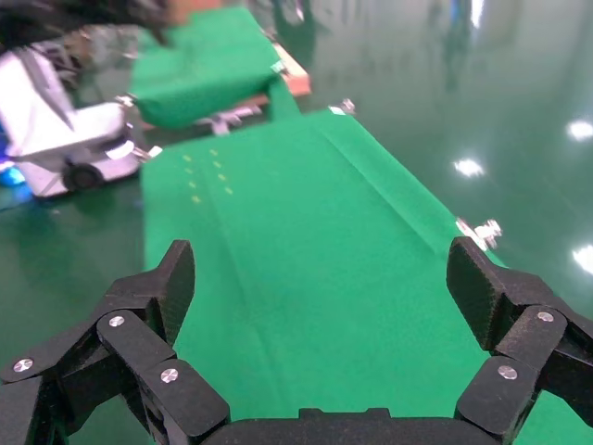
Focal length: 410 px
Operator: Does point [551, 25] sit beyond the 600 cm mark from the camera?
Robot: No.
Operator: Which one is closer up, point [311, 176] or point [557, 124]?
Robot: Point [311, 176].
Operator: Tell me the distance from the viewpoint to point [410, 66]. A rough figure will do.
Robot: 234 cm.
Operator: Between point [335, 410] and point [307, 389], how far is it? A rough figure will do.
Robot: 5 cm.
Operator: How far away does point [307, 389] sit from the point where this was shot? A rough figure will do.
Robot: 52 cm.
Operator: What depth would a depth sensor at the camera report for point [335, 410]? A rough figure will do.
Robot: 49 cm.
